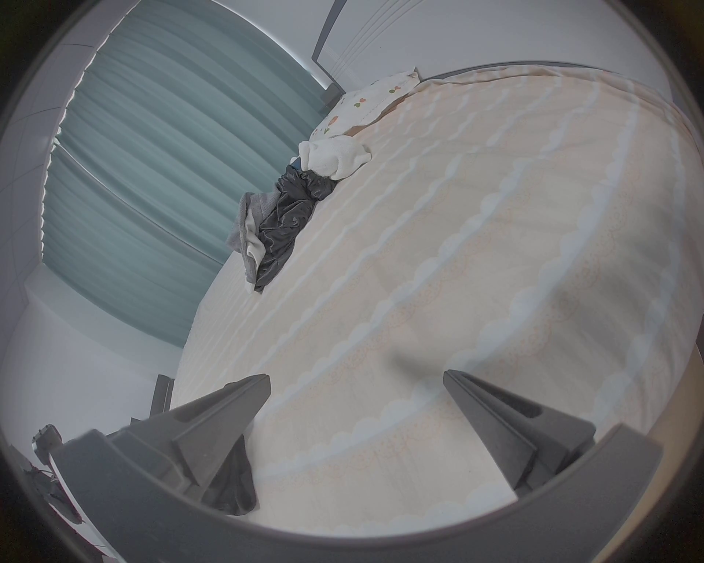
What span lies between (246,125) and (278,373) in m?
1.641

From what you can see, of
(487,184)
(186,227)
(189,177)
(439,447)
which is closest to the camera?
(439,447)

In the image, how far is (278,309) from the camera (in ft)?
1.005

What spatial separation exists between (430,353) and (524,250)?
0.100 meters

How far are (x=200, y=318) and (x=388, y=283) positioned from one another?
4.256ft

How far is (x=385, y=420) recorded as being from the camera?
11.7cm

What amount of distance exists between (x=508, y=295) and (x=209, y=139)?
1793 millimetres

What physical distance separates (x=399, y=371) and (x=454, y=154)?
0.858ft

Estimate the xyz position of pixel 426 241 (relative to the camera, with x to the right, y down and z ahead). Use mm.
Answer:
(71, -37, 170)

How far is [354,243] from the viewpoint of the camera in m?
0.248

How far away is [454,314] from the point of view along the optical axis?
0.404 feet

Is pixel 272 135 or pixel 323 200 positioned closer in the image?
pixel 323 200

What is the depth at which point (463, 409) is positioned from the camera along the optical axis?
0.232 ft

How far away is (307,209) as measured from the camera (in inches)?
16.27

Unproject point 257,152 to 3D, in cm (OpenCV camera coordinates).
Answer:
(-71.7, -97.9, 118.5)

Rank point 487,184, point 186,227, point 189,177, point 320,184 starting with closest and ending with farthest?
point 487,184 → point 320,184 → point 189,177 → point 186,227

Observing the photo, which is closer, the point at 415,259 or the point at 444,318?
the point at 444,318

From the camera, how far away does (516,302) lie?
0.317 ft

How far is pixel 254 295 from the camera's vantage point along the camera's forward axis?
424mm

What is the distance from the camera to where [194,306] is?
1759mm

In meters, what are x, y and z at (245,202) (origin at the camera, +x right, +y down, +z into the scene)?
(-0.242, -0.181, 0.383)

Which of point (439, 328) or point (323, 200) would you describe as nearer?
point (439, 328)

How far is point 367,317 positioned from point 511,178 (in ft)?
0.625
